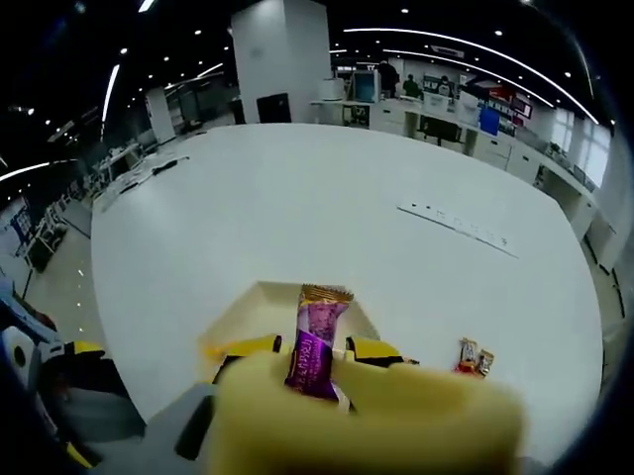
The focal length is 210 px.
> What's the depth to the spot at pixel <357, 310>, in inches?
From the viewpoint of this photo, the spot at pixel <357, 310> is 8.8 inches away.
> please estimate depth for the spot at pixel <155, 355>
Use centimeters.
From where the picture was taken, the spot at pixel <155, 355> is about 20.4 centimeters away.
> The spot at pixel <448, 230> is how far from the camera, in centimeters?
Looking through the camera, the spot at pixel <448, 230> is about 34.9 centimeters away.
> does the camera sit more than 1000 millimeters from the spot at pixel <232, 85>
yes
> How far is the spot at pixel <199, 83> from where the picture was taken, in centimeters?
Seen from the camera, the spot at pixel <199, 83> lies at a depth of 414.5 centimeters.
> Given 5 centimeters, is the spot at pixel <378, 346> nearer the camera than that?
no
